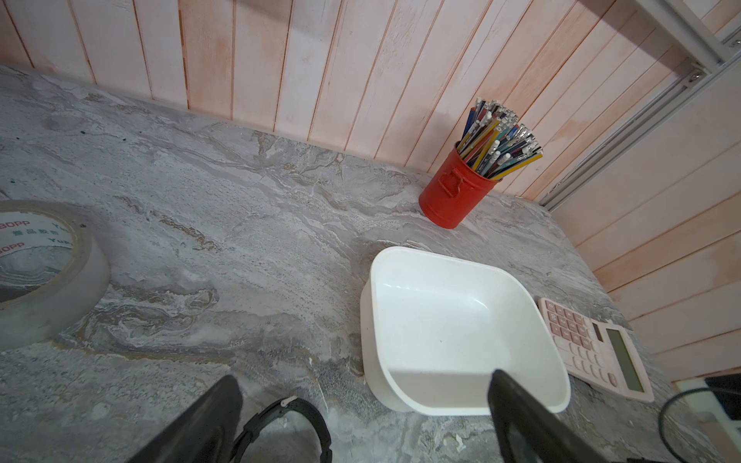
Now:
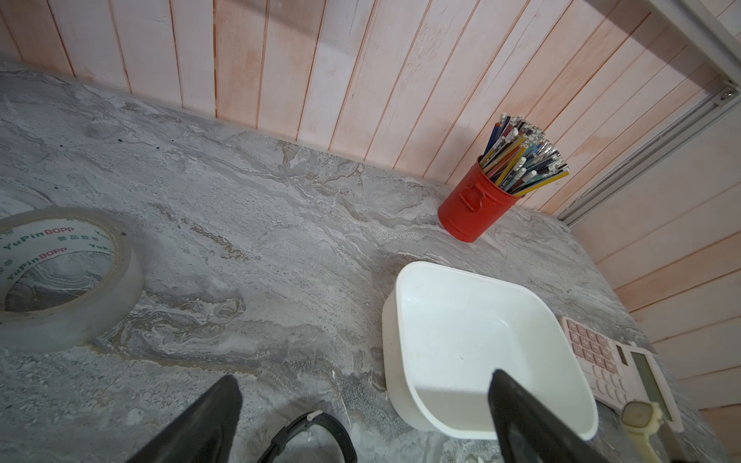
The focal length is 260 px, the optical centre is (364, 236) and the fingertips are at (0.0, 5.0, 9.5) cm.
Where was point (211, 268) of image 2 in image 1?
[182, 260]
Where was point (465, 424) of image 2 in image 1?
[442, 403]
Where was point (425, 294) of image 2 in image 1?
[402, 279]
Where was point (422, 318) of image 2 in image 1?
[399, 302]
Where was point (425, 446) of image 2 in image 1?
[403, 427]
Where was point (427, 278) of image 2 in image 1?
[404, 263]
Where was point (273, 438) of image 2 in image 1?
[245, 424]
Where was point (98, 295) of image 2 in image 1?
[55, 288]
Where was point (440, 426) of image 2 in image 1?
[416, 406]
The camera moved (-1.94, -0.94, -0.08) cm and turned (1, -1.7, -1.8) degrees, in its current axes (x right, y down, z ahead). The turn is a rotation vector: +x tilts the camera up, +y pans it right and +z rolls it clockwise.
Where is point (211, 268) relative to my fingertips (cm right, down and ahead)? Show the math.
In image 1: (182, 260)
Lens distortion: small
Without the rotation = (182, 260) rotated by (-1, 1.7, 1.8) degrees = (192, 259)
Disparity in x = 192 − 211 = -19 px
Pixels from centre = 192 − 364 = -172 px
Depth = (focal length × move right − pixels from centre × move ahead) ÷ disparity = (260 × (-1.94) − (-172) × (-0.08)) ÷ (-19) = (-504.4 − 13.76) ÷ (-19) = -518.16 ÷ (-19) = 27.3 cm
Right of the camera ≈ -16.0 cm
Down from the camera ≈ 3.1 cm
Offset = (right, down, depth) − fingertips = (-16.0, 3.1, 27.3) − (0.0, 5.0, 9.5) = (-16.0, -1.9, 17.8) cm
Between the fingers? no
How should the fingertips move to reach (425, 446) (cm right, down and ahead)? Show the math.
In image 1: (403, 427)
Lens distortion: small
Without the rotation = (403, 427) rotated by (-1, 1.7, 1.8) degrees = (405, 436)
Disparity in x = 405 − 425 = -20 px
Pixels from centre = 405 − 364 = 41 px
Depth = (focal length × move right − pixels from centre × move ahead) ÷ disparity = (260 × (-1.94) − 41 × (-0.08)) ÷ (-20) = (-504.4 − (-3.28)) ÷ (-20) = -501.12 ÷ (-20) = 25.1 cm
Right of the camera ≈ 5.9 cm
Down from the camera ≈ 19.0 cm
Offset = (right, down, depth) − fingertips = (5.9, 19.0, 25.1) − (0.0, 5.0, 9.5) = (5.9, 14.0, 15.6) cm
Between the fingers? no
